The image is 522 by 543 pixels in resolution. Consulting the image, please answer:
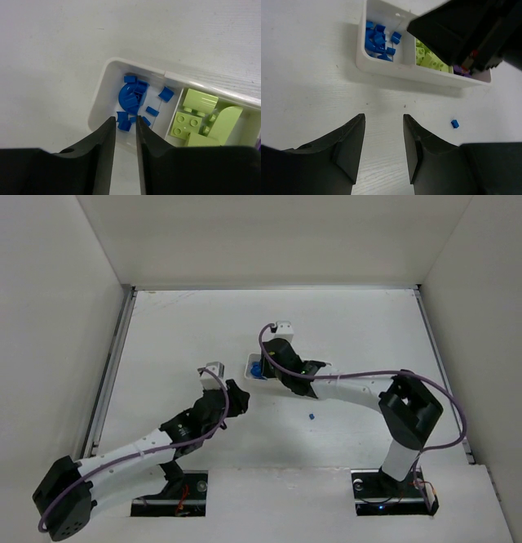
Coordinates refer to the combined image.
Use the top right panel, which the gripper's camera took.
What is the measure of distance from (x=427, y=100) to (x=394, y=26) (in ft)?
0.490

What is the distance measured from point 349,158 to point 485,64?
122 millimetres

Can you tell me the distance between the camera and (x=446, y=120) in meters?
0.327

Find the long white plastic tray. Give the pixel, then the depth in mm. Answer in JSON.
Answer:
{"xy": [383, 68], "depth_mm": 231}

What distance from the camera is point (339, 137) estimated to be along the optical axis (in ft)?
0.289

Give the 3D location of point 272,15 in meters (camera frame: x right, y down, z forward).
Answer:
(-0.159, -0.113, 0.210)

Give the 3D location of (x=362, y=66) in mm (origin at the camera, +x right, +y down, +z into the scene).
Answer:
(-46, -49, 238)

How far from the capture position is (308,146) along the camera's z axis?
74 mm

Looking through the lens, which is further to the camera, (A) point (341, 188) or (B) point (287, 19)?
(B) point (287, 19)

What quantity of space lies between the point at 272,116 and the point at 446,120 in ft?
0.957

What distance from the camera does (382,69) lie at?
0.784ft

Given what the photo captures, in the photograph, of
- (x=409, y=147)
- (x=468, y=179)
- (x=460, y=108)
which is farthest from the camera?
(x=460, y=108)

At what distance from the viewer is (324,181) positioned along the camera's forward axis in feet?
0.206

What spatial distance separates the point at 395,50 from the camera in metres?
0.279

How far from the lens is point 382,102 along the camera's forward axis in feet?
0.870

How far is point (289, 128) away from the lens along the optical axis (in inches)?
7.78

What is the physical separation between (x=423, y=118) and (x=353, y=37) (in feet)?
0.617

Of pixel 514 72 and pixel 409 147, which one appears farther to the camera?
pixel 514 72
